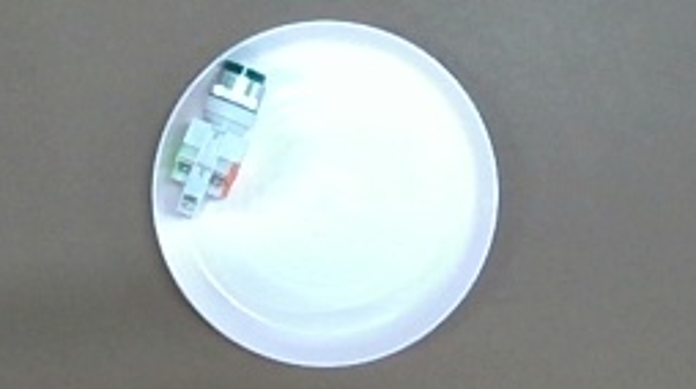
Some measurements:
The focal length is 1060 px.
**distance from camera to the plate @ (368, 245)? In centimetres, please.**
The plate @ (368, 245) sits about 58.3 cm away.

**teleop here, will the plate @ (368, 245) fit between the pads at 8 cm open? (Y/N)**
N

